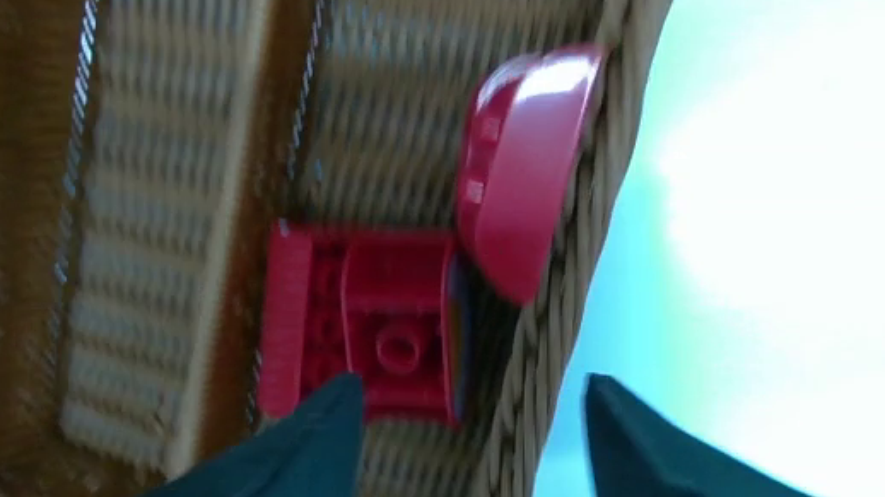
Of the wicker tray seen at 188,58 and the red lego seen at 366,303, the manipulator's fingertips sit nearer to the red lego.
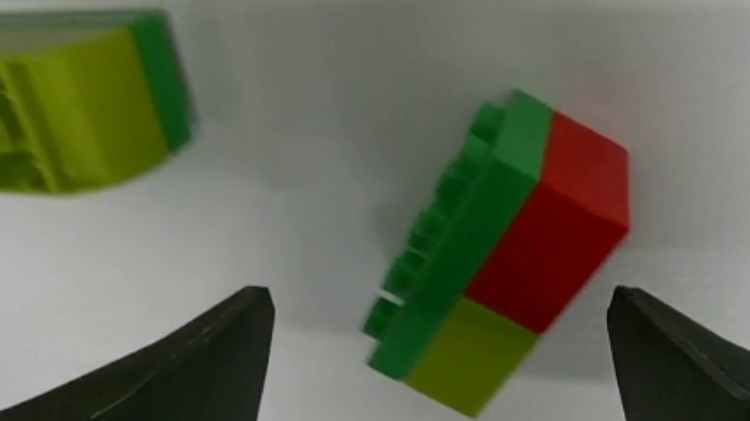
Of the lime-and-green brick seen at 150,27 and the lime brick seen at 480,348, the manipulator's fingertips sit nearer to the lime brick.
